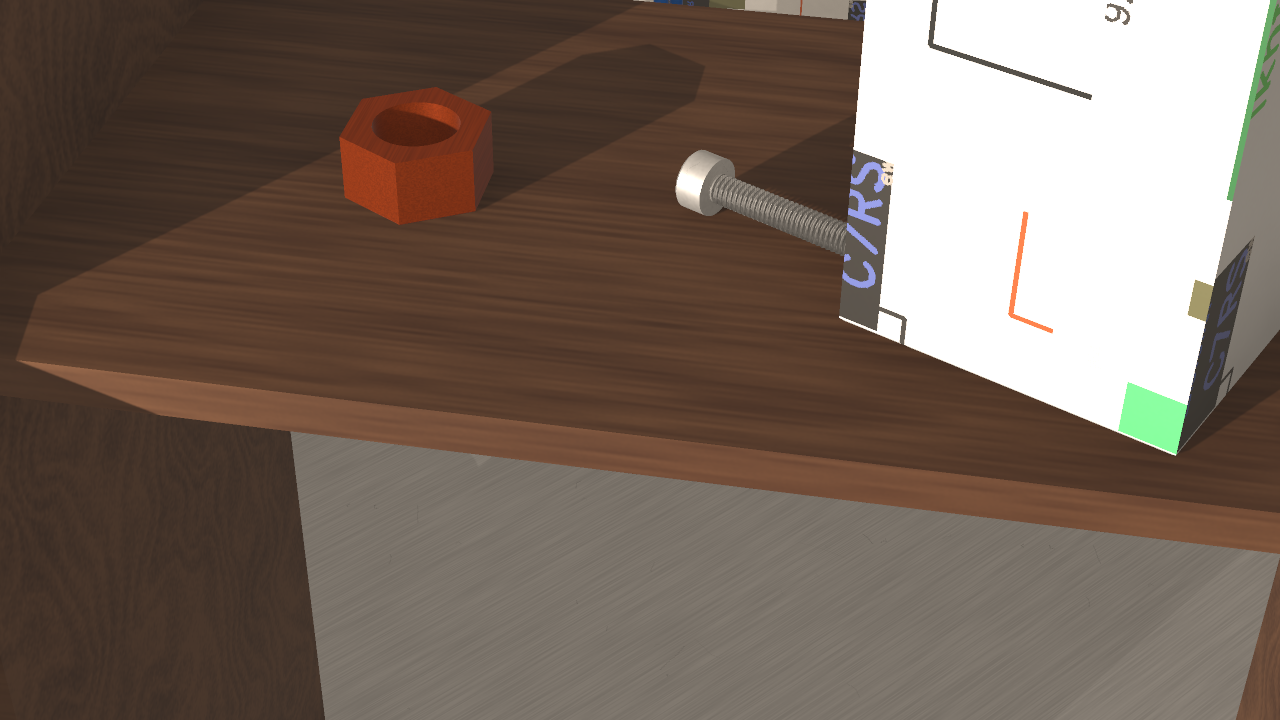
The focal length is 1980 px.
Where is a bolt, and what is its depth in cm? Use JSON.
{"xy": [721, 188], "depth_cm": 36.9}
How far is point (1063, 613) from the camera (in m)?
0.68
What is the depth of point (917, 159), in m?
0.32
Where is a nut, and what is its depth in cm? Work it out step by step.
Location: (417, 170)
Edge pixels: (342, 162), (492, 149)
Span in the image = sqrt((492 - 342)^2 + (162 - 149)^2) = 151 px
Physical span ≈ 2.8 cm
Distance = focal length * physical span / span in the image = 1980 * 2.8 / 151 = 36.7 cm
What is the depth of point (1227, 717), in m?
0.64
